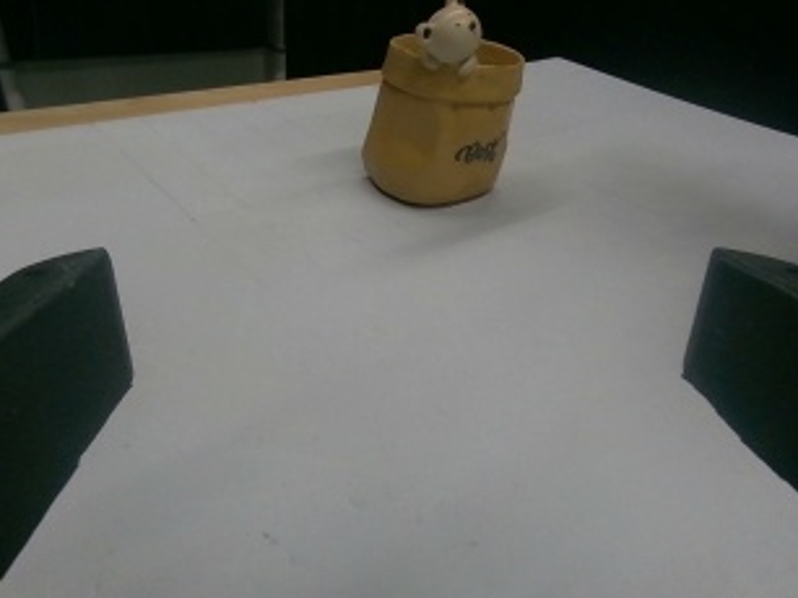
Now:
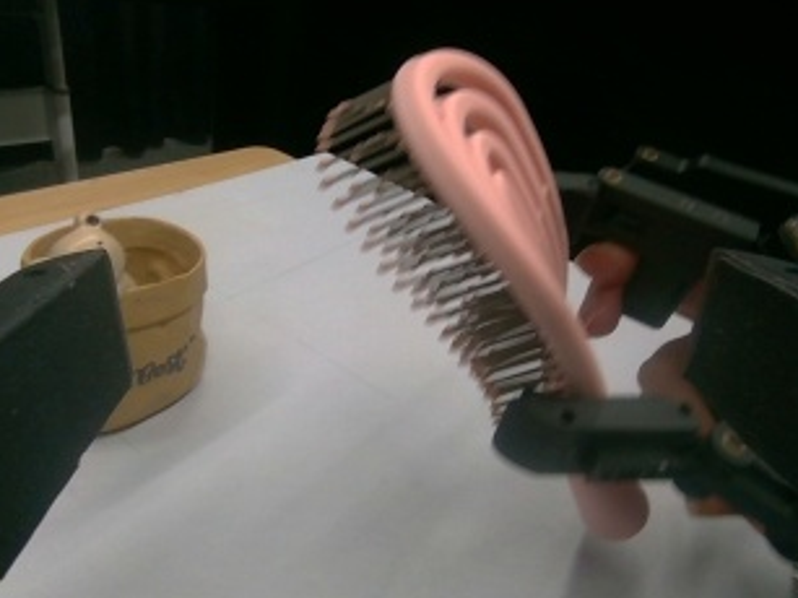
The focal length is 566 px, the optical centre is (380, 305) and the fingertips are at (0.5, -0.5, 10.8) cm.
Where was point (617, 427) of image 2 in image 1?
out of view
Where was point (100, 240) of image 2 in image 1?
[467, 14]
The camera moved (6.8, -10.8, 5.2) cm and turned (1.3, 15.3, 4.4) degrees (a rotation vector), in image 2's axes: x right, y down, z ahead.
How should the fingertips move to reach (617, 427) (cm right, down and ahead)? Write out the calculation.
Same point in image 1: out of view, so can't triangulate
Depth by eye ≈ 12.0 cm
Right of the camera = (x - centre x) × depth / focal length = (617 - 380) × 12.0 / 566 = 5.0 cm
Down from the camera = (y - centre y) × depth / focal length = (427 - 305) × 12.0 / 566 = 2.6 cm
From the fingertips = (right, down, depth) - fingertips = (5.0, 2.6, 12.0) - (0.5, -0.5, 10.8) = (4.5, 3.1, 1.2) cm
Would the fingertips close on that exact spot? no
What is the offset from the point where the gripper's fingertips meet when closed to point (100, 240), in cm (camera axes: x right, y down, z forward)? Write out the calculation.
Same point in image 1: (467, 14)
Lens distortion: small
Without the rotation = (467, 14) rotated by (-1.3, -15.3, -4.4) degrees = (293, 30)
Shift in y = 30 - 240 = -210 px
Pixels from centre = 30 - 305 = -275 px
Depth = (focal length × move down - pixels from centre × move ahead) / shift = (566 × (-10.8) - (-275) × 5.2) / (-210) = (-6112.8 - (-1430)) / (-210) = -4682.8 / (-210) = 22.3 cm
Right of the camera = (x - centre x) × depth / focal length = (100 - 380) × 22.3 / 566 = -11.0 cm
Down from the camera = (y - centre y) × depth / focal length = (240 - 305) × 22.3 / 566 = -2.6 cm
From the fingertips = (right, down, depth) - fingertips = (-11.0, -2.6, 22.3) - (0.5, -0.5, 10.8) = (-11.5, -2.1, 11.5) cm
Would the fingertips close on that exact spot? no
